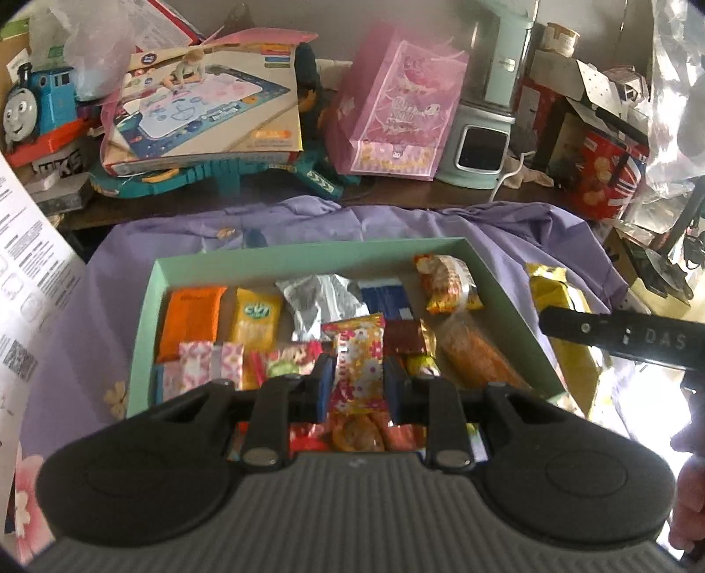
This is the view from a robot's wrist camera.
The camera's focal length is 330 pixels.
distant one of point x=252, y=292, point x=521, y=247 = point x=521, y=247
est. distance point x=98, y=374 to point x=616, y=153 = 104 cm
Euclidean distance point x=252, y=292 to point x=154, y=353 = 13 cm
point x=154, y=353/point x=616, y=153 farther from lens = point x=616, y=153
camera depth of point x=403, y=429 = 26 cm
